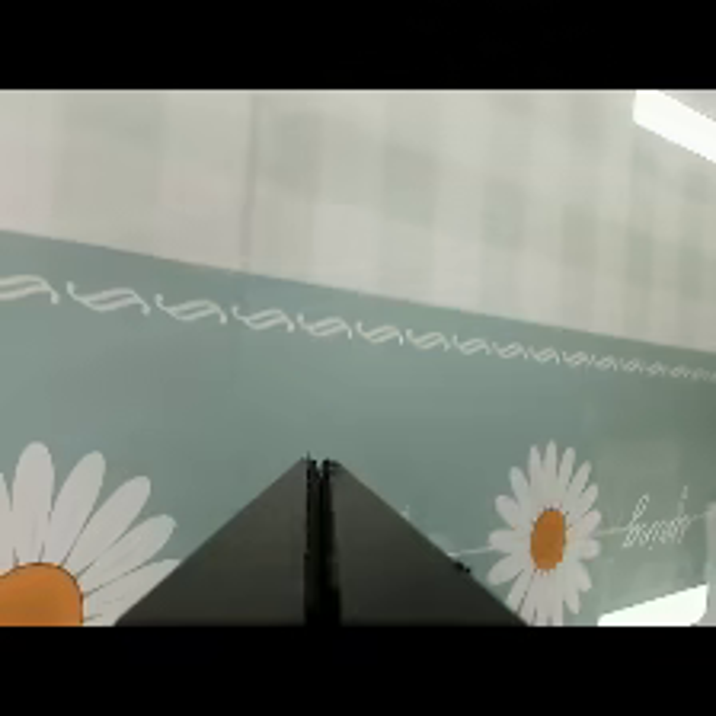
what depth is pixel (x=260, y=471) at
12.6 inches, roughly.
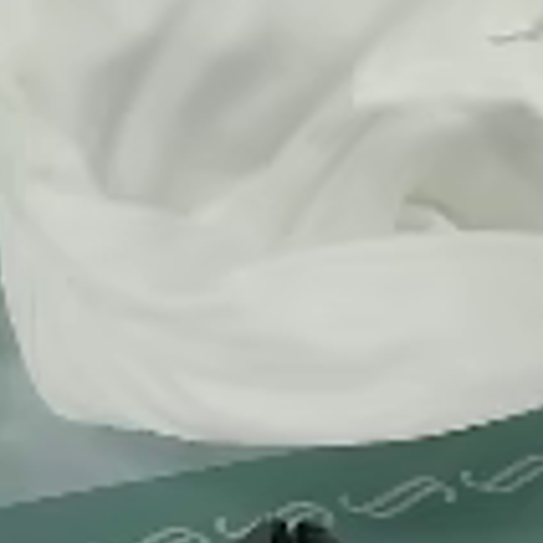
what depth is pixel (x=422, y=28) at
12.4 inches, roughly.
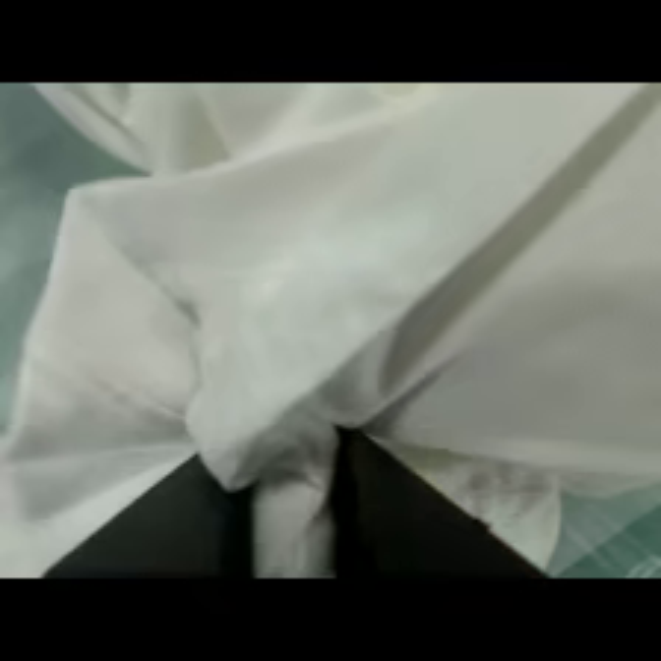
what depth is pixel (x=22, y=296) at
5.9 inches, roughly.
